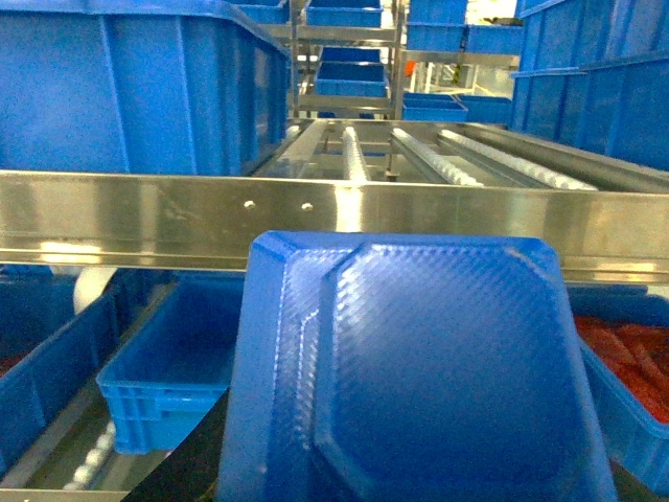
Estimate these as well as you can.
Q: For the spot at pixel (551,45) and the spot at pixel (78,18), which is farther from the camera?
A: The farther one is the spot at pixel (551,45).
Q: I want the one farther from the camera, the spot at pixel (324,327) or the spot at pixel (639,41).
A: The spot at pixel (639,41) sits farther back.
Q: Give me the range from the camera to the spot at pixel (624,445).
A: The spot at pixel (624,445) sits about 700 millimeters away.
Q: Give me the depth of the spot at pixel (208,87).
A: Estimated at 375 millimeters.
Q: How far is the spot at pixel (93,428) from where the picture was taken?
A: Close to 794 millimeters.
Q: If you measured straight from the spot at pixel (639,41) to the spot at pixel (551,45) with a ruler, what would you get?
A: Estimated: 283 millimeters.
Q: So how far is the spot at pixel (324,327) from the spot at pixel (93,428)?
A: I get 923 millimeters.
